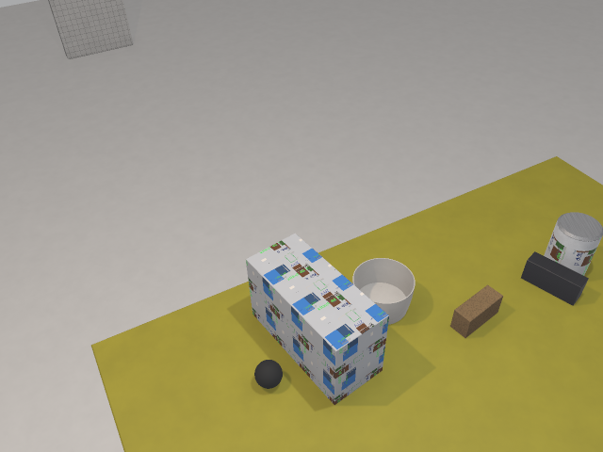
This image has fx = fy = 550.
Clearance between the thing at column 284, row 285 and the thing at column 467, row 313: 148 mm
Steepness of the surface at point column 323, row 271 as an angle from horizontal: 0 degrees
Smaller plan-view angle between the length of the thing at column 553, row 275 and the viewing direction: 45 degrees
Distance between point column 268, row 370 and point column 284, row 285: 128 mm
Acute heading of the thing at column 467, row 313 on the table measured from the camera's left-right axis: 38 degrees
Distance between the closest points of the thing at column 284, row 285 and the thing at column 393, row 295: 40 mm
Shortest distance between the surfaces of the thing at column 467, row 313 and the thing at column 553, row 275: 97 mm
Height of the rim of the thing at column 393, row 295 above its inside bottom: 56 mm
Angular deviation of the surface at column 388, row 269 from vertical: 5 degrees
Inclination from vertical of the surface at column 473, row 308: 90 degrees
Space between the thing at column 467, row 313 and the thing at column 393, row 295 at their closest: 70 mm
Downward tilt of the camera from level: 42 degrees
